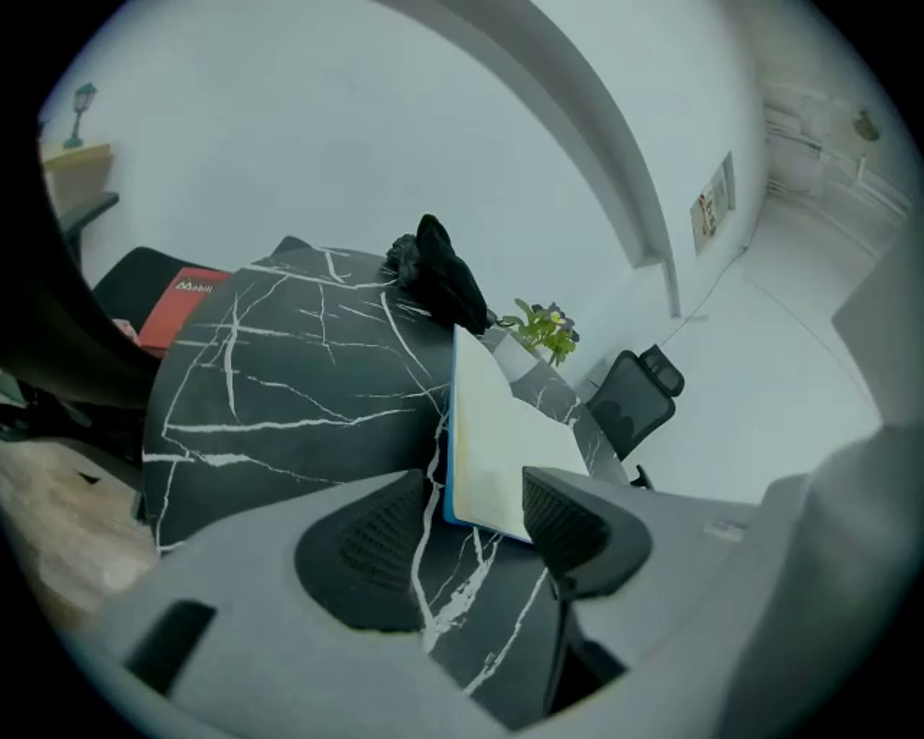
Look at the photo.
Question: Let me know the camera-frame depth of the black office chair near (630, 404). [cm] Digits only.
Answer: 107.0

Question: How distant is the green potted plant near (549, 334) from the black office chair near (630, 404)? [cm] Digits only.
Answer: 115.2

